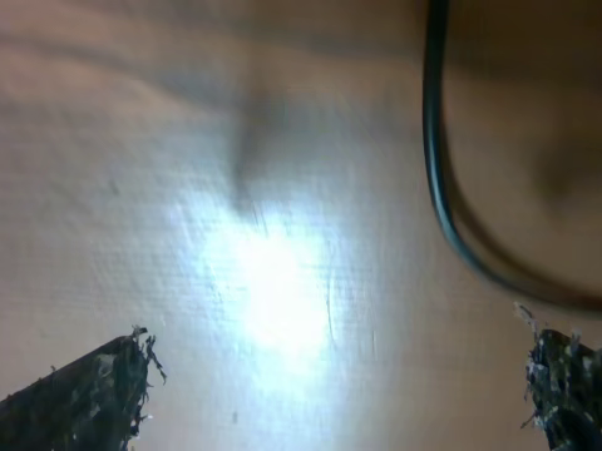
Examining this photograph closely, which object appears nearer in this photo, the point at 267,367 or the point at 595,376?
the point at 595,376

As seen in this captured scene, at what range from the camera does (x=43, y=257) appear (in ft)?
0.490

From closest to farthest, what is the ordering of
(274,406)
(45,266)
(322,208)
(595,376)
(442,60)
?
1. (595,376)
2. (442,60)
3. (322,208)
4. (45,266)
5. (274,406)

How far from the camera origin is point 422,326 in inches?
5.81

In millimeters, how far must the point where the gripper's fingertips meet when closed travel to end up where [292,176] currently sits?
59

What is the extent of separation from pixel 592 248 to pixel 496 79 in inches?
2.63

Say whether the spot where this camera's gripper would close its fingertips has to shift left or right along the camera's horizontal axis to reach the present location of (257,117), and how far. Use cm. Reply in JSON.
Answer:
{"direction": "left", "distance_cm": 1.8}

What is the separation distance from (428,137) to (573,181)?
0.047 metres

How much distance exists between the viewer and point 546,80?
0.105 m

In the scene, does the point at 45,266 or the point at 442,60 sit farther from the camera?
the point at 45,266

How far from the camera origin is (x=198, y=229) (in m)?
0.138

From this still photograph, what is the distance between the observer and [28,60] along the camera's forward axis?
0.118m

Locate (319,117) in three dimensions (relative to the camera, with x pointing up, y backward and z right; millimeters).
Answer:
(31, -116, 5)

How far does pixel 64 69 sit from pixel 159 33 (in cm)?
3.0

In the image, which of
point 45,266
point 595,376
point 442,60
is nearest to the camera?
point 595,376

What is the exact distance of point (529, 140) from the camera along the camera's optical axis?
11.3cm

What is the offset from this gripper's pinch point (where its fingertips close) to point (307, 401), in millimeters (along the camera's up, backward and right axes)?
(-40, -77, -3)

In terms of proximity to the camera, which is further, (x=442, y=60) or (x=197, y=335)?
(x=197, y=335)

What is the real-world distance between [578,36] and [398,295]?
3.66 inches

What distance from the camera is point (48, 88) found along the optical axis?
12.1cm

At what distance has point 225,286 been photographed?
148 mm

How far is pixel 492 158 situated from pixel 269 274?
0.268ft

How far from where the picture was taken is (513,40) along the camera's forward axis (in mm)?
102

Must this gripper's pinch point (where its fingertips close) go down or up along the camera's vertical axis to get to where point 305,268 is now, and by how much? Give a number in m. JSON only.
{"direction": "up", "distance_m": 0.020}

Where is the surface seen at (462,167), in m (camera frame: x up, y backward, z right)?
(0.017, -0.119, 0.048)

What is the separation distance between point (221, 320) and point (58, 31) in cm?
10.4

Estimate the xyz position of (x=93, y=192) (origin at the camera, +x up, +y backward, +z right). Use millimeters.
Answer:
(11, -135, -67)
